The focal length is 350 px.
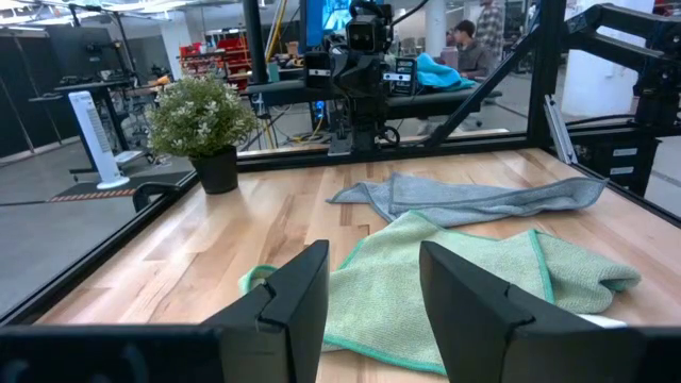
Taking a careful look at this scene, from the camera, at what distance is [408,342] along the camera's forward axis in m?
0.288

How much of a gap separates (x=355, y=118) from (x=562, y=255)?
46.7cm

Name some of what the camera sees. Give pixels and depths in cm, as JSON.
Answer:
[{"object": "green towel", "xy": [392, 288], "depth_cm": 34.3}]

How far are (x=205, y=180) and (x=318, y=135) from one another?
306 mm

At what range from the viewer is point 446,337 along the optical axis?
0.085 metres

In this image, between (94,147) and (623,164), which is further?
(94,147)

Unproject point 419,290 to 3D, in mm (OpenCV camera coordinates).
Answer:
(74, 93, 333)

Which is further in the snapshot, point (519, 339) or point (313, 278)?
point (313, 278)

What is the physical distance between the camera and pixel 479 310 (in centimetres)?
6.8

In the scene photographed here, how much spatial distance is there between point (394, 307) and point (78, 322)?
333 mm

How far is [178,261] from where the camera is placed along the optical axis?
442 mm

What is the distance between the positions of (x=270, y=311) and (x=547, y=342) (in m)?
0.045

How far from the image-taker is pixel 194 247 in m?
0.465

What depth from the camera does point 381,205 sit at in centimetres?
49.7

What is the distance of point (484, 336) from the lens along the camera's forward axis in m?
0.066

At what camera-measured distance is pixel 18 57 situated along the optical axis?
3784 millimetres

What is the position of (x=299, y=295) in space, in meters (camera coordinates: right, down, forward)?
(-0.009, 0.020, 0.069)

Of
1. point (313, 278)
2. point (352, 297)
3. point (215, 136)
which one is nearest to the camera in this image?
point (313, 278)
